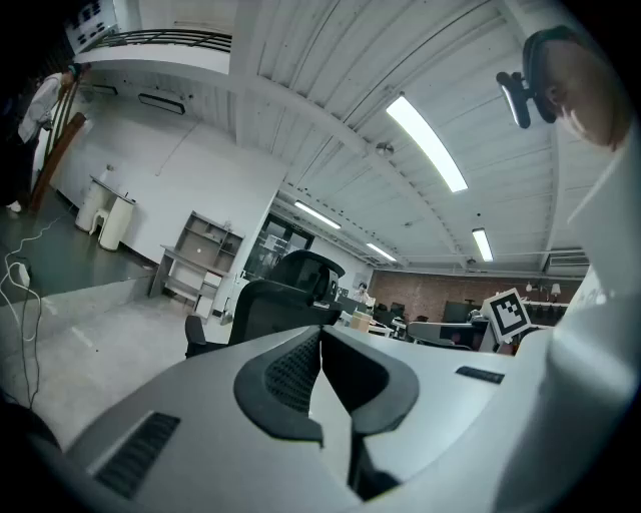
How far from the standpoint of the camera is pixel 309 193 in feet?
10.754

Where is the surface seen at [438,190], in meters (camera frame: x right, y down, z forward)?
(1.736, -0.944, 1.801)

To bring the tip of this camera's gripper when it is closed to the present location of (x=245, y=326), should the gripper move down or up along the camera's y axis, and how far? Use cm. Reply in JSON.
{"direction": "down", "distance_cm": 16.9}

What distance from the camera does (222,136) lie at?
1.904 m

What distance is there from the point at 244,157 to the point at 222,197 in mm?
789

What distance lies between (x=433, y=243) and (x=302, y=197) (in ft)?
10.883

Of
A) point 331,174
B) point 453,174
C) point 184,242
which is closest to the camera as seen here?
point 453,174

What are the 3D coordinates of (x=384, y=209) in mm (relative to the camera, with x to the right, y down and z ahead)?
(1275, -900, 2833)

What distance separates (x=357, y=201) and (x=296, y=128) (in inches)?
68.75

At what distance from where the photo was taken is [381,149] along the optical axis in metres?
1.277

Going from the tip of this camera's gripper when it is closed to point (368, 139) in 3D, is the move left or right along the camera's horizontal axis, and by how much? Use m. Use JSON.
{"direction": "right", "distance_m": 0.581}

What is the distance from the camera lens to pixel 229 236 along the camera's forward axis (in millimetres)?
2001

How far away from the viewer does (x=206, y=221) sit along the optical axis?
73.30 inches

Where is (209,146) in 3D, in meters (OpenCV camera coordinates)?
(-1.810, -1.769, 1.825)

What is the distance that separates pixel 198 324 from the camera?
58.3 cm

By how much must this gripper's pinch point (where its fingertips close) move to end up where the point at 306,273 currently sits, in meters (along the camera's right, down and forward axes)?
(-0.057, 0.014, 0.437)

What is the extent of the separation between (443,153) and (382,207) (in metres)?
1.811

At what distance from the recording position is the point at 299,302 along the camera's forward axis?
0.502m

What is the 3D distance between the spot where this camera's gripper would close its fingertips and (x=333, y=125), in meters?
1.992

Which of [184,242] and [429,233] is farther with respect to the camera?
[429,233]

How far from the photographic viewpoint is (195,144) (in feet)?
5.623

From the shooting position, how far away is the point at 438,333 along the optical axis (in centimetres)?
21.6

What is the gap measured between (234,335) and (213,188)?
2.385 meters

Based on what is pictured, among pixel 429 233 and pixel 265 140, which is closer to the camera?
pixel 265 140

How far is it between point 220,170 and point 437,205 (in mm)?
3543

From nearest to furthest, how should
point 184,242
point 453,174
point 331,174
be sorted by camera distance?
point 453,174 < point 184,242 < point 331,174
